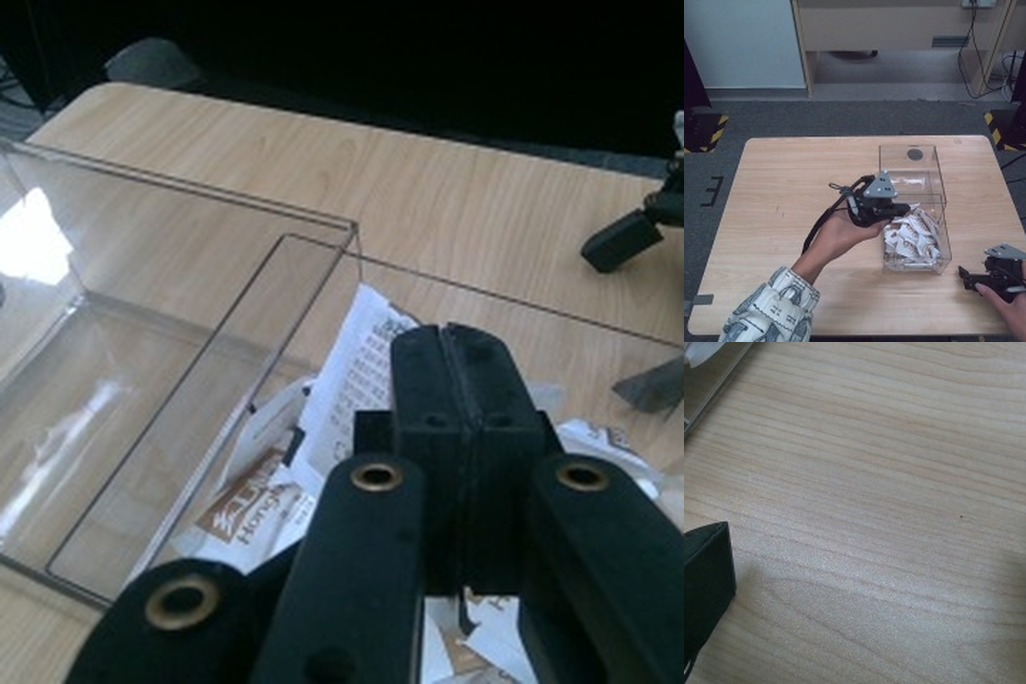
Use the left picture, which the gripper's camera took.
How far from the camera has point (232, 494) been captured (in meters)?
0.24

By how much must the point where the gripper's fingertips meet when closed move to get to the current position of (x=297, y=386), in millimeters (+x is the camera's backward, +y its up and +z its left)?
(-129, -11, 34)

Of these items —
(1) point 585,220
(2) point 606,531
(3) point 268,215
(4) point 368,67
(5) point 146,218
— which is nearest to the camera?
(2) point 606,531

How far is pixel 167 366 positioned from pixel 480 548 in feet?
0.93

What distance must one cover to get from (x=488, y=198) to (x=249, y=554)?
28.6cm

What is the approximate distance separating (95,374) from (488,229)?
0.25m

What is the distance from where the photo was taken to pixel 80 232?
12.57 inches

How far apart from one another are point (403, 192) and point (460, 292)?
0.692ft

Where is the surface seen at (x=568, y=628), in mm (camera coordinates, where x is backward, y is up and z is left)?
(-67, -32, -25)

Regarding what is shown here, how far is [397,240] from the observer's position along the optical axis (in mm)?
388

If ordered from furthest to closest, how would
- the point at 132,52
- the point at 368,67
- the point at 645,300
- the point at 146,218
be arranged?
the point at 132,52
the point at 368,67
the point at 645,300
the point at 146,218

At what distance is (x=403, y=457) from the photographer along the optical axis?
8.0 cm

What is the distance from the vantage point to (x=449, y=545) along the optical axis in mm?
81

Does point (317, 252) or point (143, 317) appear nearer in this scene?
point (317, 252)

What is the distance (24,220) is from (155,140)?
0.594 ft

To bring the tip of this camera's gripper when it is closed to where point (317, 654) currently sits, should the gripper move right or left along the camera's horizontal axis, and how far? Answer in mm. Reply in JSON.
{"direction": "left", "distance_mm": 19}

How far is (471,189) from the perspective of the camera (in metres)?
0.41

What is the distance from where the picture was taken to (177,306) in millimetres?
347

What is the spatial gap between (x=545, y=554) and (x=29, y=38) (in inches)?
56.00

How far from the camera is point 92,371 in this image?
13.48 inches

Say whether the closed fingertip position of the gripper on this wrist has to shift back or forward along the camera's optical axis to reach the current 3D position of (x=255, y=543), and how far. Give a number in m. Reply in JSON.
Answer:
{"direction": "forward", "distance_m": 0.106}

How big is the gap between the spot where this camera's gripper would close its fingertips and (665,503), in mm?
140

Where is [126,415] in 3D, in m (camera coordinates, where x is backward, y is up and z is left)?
(-0.324, -0.037, 0.110)

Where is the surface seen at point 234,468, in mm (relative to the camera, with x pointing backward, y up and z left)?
(-231, -47, 39)

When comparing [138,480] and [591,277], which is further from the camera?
[591,277]

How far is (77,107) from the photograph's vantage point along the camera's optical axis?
51.2 centimetres

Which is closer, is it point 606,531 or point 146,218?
point 606,531
